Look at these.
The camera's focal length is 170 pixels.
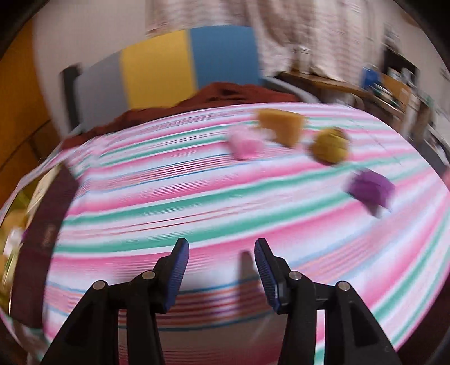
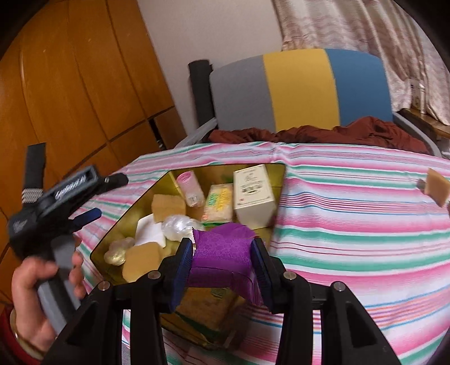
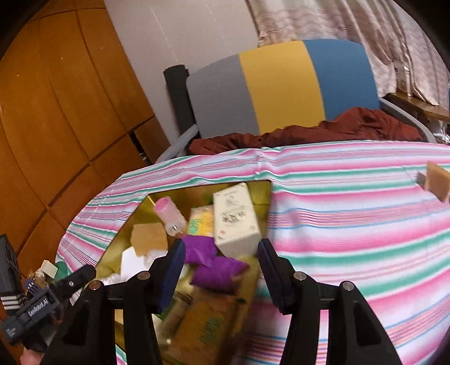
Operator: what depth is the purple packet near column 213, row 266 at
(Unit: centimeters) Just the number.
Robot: 18.9
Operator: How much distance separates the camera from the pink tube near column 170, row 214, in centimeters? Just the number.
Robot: 27.8
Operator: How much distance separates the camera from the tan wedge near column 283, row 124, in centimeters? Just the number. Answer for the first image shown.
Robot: 23.4
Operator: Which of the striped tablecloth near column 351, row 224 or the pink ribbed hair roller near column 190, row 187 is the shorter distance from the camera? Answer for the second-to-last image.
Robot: striped tablecloth
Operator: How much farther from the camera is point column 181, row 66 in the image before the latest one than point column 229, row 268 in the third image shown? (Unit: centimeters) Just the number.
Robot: 91.8
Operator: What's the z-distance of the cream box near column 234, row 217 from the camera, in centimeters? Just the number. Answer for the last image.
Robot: 21.2
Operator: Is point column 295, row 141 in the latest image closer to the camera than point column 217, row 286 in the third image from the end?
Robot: No.
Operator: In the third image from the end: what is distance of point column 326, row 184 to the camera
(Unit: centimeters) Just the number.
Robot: 18.3
